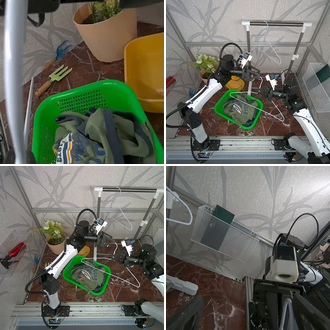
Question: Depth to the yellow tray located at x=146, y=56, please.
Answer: 0.663 metres

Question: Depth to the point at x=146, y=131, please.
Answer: 0.392 metres

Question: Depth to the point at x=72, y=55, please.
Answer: 0.813 metres

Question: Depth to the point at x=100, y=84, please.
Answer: 0.517 metres

